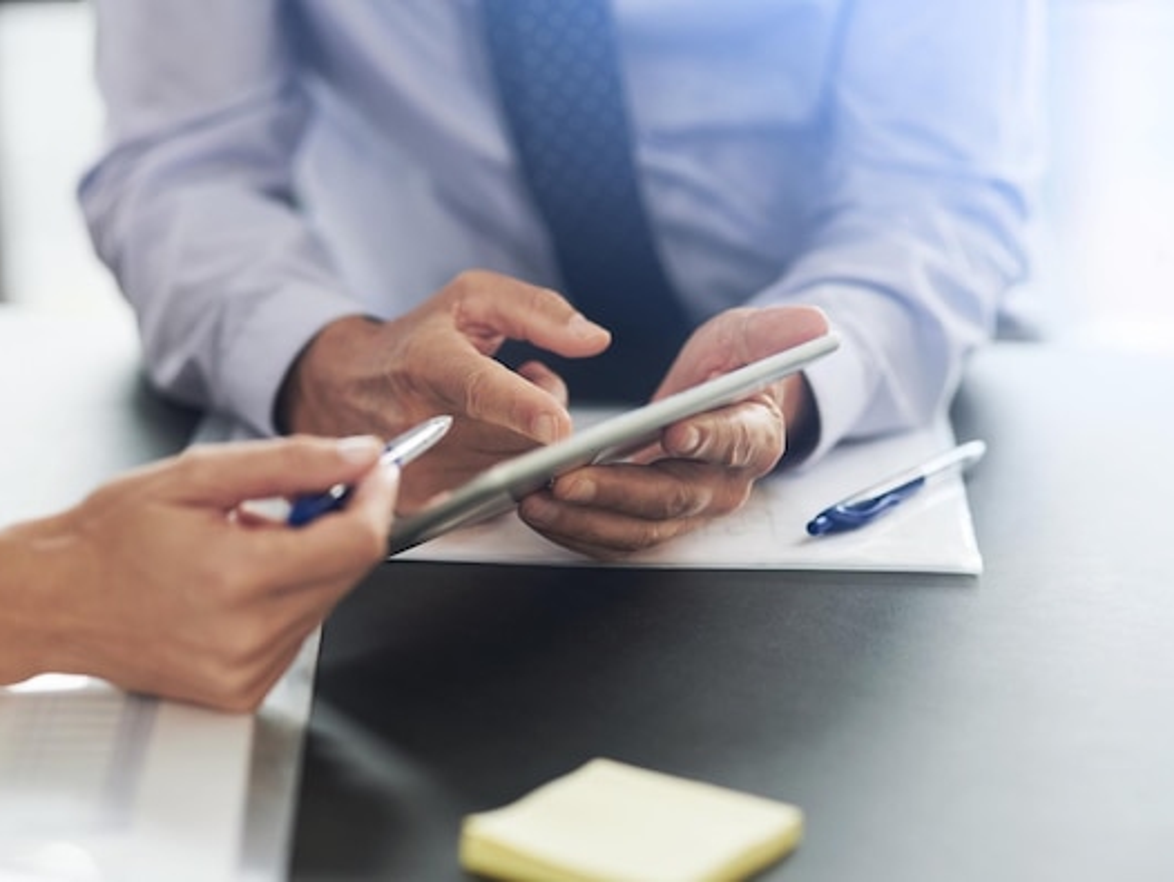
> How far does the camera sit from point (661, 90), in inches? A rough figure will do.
74
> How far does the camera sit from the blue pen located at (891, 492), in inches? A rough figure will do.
61
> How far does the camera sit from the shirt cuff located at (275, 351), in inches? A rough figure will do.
66
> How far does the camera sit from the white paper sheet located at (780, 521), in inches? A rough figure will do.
60
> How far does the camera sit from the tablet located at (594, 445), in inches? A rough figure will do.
50
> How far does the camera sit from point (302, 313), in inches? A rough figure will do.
68
